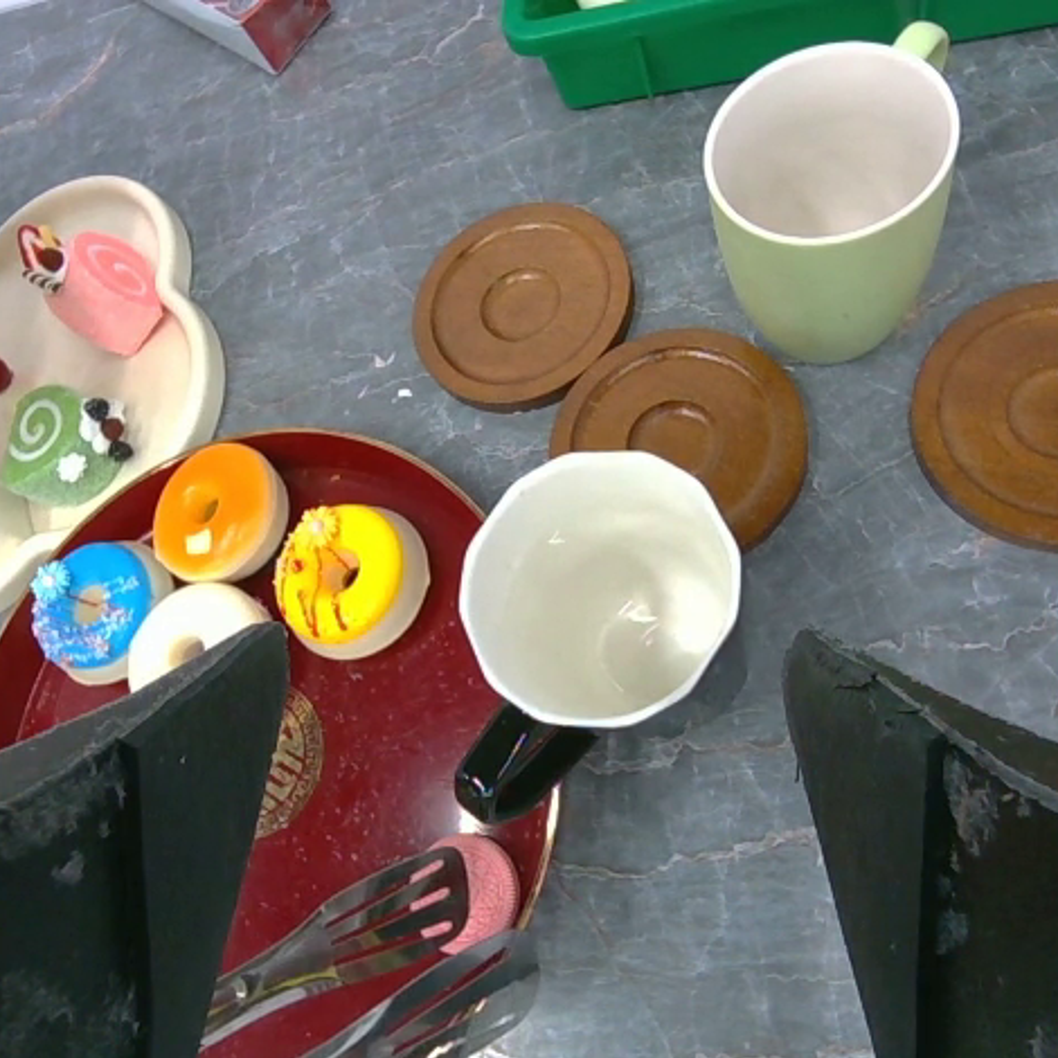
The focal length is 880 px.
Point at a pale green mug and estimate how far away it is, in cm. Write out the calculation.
Pixel: (829, 181)
Opposite edges: (813, 49), (871, 349)
Apparent size = sqrt((871 - 813)^2 + (349 - 49)^2) = 306 px
True size ≈ 11.3 cm
Distance from the camera = focal length * true size / apparent size = 880 * 11.3 / 306 = 32.5 cm
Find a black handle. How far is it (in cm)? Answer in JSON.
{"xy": [521, 764], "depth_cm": 26.5}
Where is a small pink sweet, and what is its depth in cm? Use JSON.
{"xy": [480, 890], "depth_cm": 33.7}
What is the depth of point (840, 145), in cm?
33.2
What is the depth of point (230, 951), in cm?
36.8
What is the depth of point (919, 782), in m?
0.098
